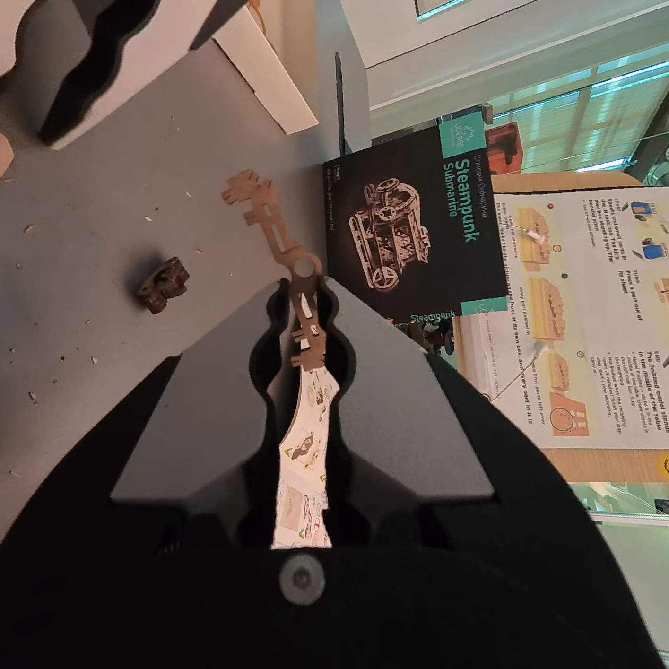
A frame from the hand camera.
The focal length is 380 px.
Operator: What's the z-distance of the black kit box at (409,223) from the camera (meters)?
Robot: 0.386m.
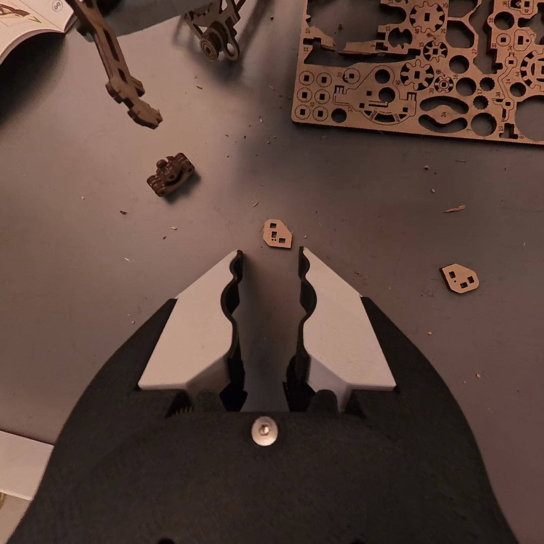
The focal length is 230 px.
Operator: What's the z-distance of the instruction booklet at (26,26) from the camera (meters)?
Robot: 0.159m.
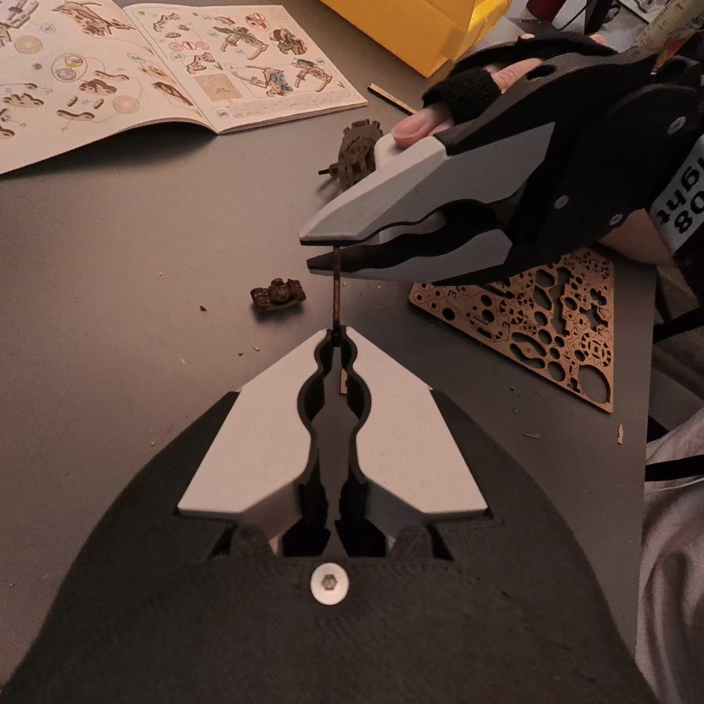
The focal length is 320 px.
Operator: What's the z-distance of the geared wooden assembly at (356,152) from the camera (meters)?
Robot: 0.216m.
